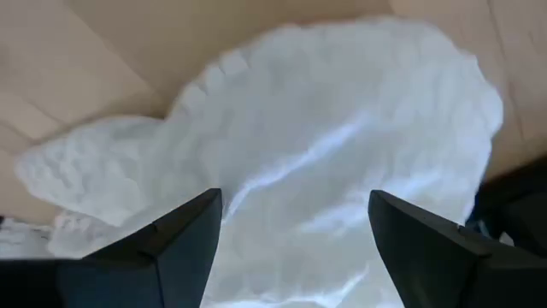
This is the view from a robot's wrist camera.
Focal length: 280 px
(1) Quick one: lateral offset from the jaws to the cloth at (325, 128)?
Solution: Right: 1.9 cm
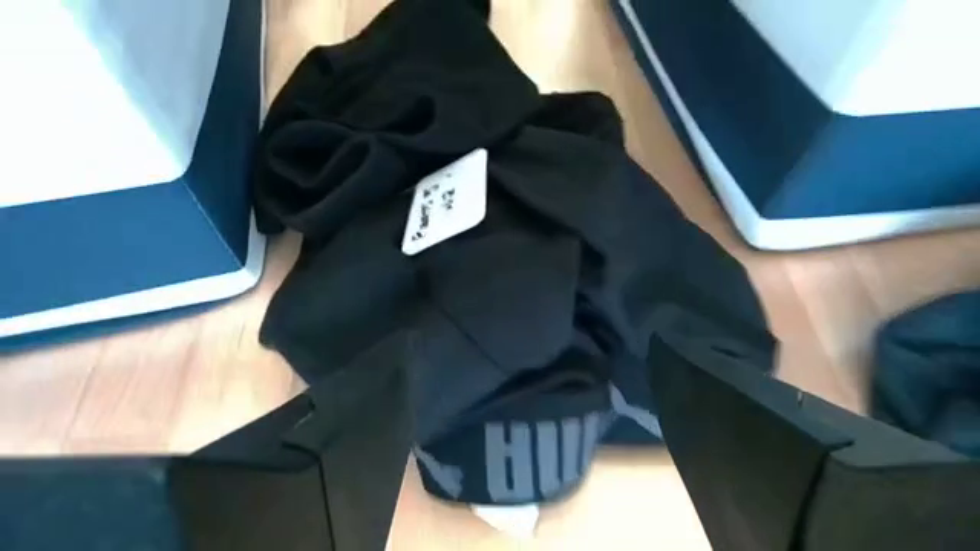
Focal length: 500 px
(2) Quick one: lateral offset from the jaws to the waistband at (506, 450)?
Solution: Left: 0.5 cm
